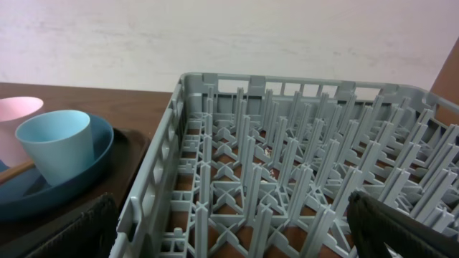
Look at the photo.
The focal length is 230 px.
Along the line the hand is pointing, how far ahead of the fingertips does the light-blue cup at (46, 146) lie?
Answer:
about 15 cm
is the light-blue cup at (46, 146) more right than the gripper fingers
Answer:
no
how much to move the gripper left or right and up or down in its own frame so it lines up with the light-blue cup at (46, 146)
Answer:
left: 20 cm, down: 5 cm
